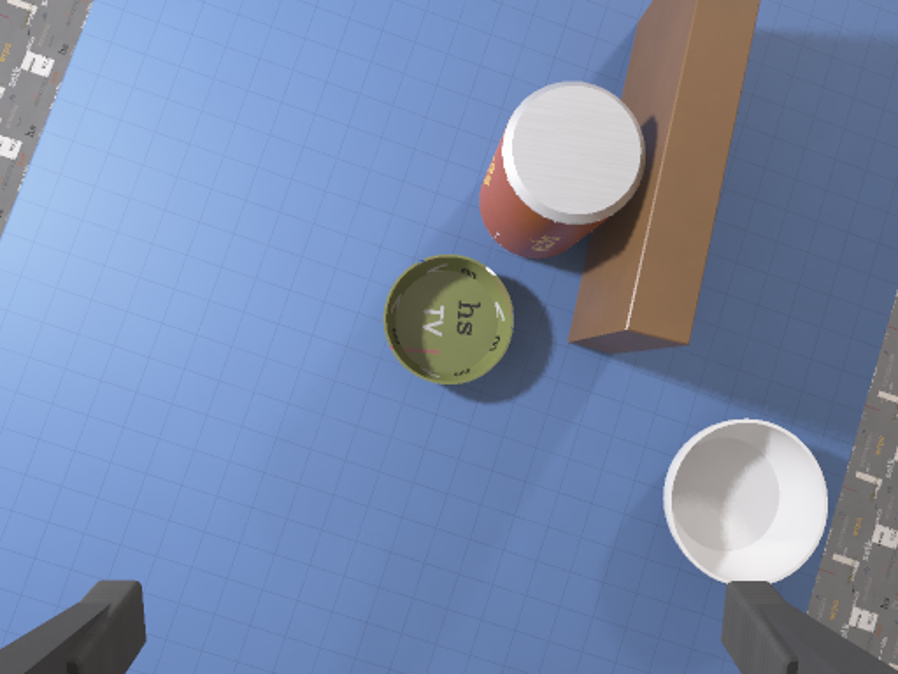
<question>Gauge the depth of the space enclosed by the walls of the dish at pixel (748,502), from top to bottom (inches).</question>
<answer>around 1.2 inches</answer>
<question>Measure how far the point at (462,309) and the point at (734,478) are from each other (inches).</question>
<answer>around 8.2 inches</answer>
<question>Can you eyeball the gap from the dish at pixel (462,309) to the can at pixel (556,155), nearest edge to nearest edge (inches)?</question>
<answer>around 0.8 inches</answer>
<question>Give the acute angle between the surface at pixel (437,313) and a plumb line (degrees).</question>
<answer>around 90°</answer>
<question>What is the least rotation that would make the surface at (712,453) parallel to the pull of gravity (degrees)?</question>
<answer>around 90°</answer>
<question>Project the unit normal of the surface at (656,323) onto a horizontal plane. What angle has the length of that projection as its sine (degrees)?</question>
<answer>around 0°</answer>
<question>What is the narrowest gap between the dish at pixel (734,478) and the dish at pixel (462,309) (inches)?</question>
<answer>around 4.8 inches</answer>
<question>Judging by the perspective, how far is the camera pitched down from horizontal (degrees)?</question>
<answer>around 85°</answer>
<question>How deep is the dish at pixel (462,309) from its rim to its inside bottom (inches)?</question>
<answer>around 0.8 inches</answer>
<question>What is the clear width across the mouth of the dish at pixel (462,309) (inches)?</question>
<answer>around 3.0 inches</answer>
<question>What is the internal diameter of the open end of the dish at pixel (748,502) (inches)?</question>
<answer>around 3.8 inches</answer>
